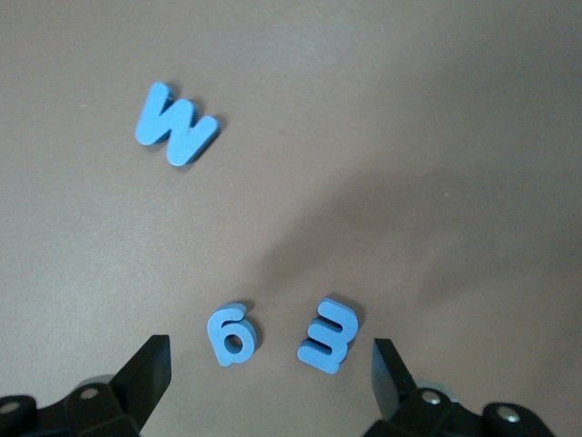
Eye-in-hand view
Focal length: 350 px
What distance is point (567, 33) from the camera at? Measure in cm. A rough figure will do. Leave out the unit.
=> 17
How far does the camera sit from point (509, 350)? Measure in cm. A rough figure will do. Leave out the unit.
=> 19
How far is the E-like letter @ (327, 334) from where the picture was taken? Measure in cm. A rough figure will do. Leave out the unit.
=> 19
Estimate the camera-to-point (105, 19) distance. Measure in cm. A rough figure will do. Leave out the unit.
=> 18
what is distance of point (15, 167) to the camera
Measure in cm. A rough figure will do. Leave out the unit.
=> 19
